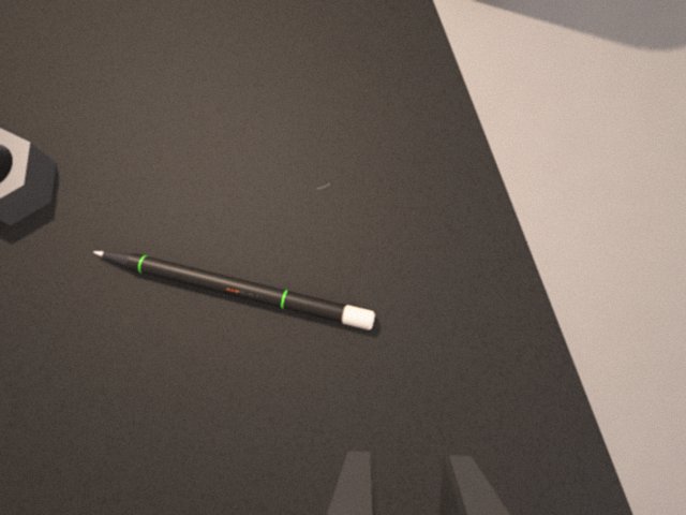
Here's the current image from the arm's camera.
<question>Which of these two is further from the camera: the spot at pixel (503, 460), the spot at pixel (506, 116)?
(1) the spot at pixel (506, 116)
(2) the spot at pixel (503, 460)</question>
<answer>1</answer>
<question>For this image, determine the depth of the nut at (24, 178).
(1) 11.1 centimeters
(2) 5.4 centimeters
(3) 2.7 centimeters
(4) 22.6 centimeters</question>
<answer>4</answer>
<question>From this vantage point, how far off is the spot at pixel (586, 329)?
(1) 21.2 centimeters
(2) 38.0 centimeters
(3) 11.9 centimeters</question>
<answer>1</answer>
<question>Which lies at a shorter distance from the camera: the spot at pixel (661, 17) or the pen at (244, 289)?
(1) the pen at (244, 289)
(2) the spot at pixel (661, 17)</question>
<answer>1</answer>
